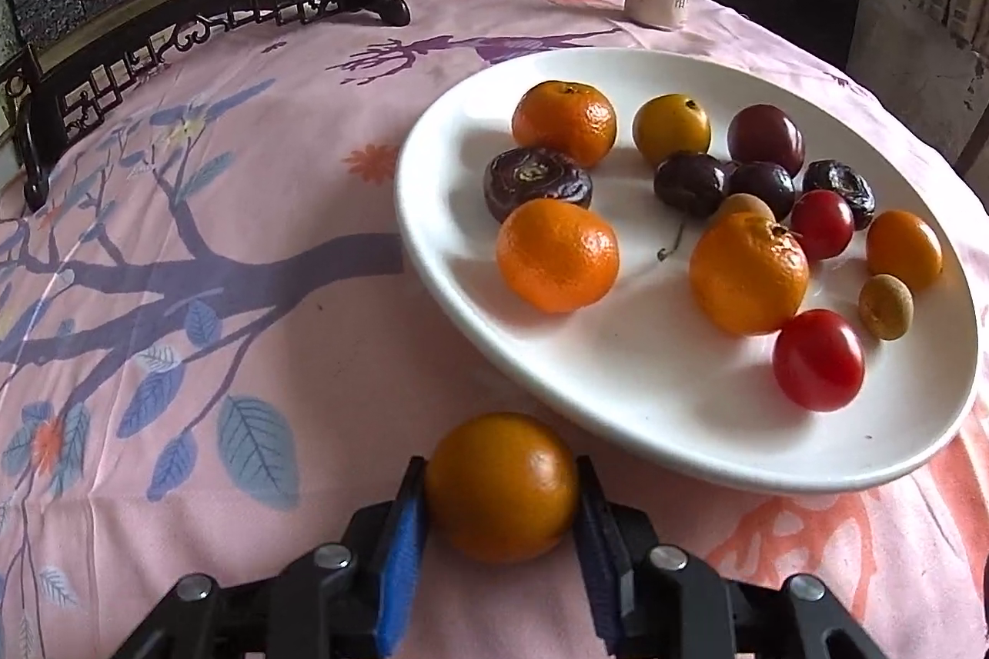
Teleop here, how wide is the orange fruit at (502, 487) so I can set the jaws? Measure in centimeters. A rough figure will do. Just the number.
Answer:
3
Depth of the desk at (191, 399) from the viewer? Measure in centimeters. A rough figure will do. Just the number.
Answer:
14
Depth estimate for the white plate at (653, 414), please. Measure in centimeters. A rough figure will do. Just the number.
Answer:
13
